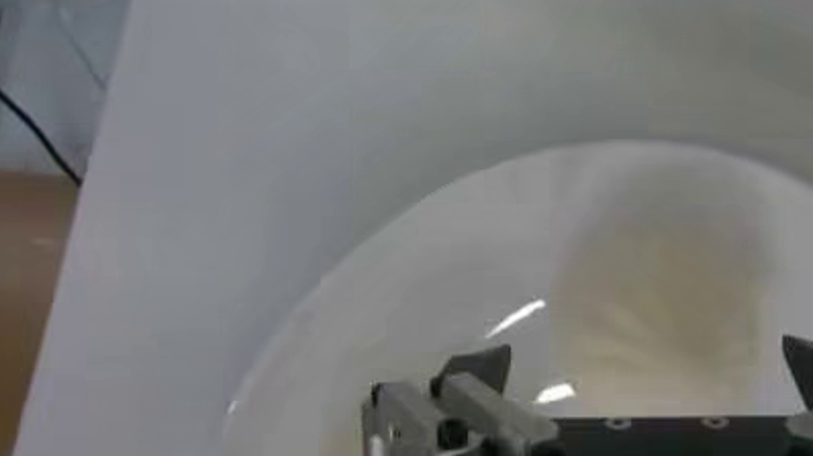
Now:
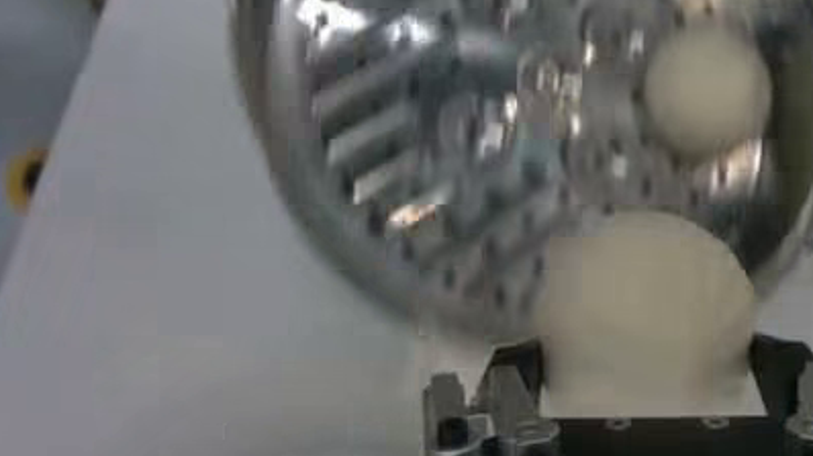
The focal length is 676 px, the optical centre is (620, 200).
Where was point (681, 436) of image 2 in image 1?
on the gripper
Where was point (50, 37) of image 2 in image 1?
out of view
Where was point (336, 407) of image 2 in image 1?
[656, 103]
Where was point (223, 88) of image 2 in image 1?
out of view
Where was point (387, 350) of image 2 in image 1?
[727, 24]
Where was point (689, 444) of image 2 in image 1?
on the gripper
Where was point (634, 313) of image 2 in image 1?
out of view
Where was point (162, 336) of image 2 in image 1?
out of view
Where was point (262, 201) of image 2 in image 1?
out of view
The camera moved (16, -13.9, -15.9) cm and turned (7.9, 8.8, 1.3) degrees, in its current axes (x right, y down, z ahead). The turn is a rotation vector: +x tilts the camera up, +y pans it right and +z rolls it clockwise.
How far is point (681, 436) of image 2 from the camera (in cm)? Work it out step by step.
Same point in image 1: it moves with the camera, so can't triangulate
Estimated depth ≈ 15.8 cm
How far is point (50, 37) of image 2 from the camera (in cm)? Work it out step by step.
Same point in image 1: out of view, so can't triangulate
Estimated depth ≈ 85.6 cm
